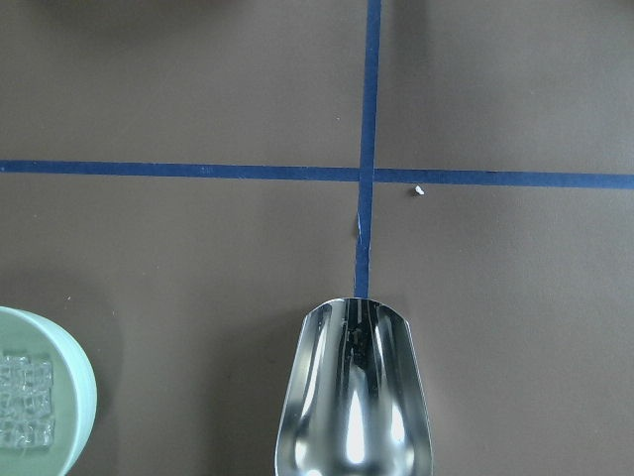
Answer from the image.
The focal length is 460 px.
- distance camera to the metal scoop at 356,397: 11.9in
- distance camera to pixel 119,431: 13.5in
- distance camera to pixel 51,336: 12.1in
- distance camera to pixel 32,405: 13.4in
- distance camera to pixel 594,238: 12.5in
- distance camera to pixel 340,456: 11.6in
